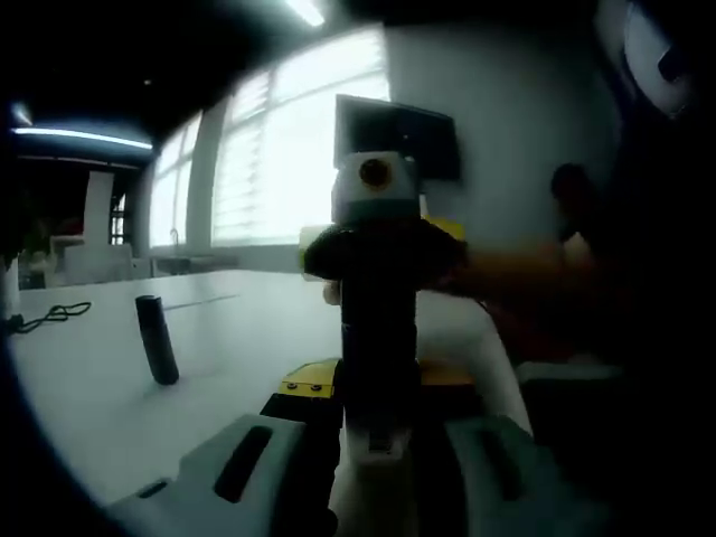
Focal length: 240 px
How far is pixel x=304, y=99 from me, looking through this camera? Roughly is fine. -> 1.5 m
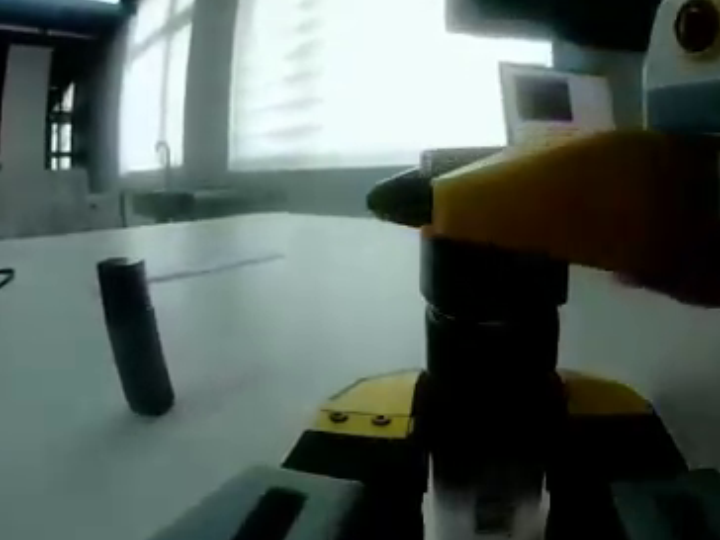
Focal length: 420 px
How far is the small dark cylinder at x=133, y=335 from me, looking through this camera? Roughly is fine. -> 0.2 m
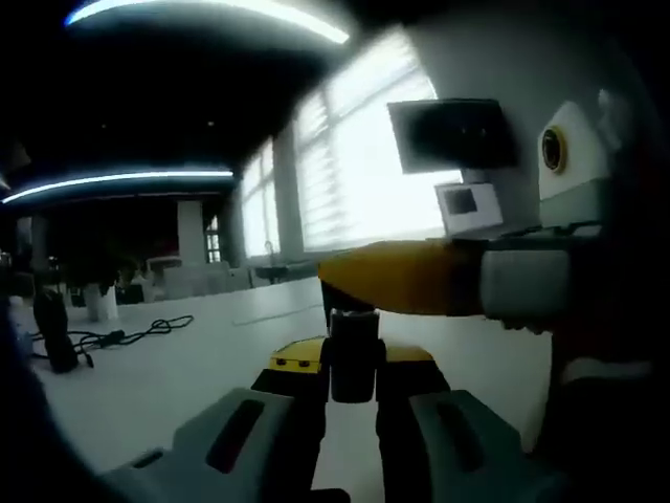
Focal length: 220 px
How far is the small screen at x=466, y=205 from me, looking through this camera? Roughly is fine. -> 0.9 m
